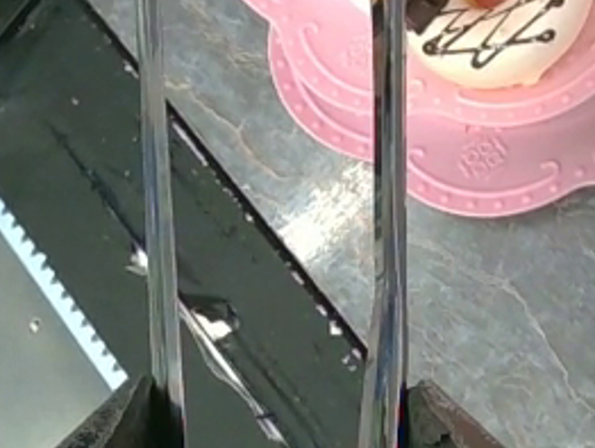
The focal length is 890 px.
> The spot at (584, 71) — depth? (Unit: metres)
0.307 m
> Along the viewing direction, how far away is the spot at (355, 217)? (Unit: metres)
0.452 m
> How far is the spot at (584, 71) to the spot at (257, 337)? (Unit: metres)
0.227 m
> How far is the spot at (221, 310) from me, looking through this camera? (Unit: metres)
0.475 m
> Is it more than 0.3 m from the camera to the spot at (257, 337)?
Yes
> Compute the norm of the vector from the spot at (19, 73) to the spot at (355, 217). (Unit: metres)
0.227 m
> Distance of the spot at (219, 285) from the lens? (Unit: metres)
0.477 m
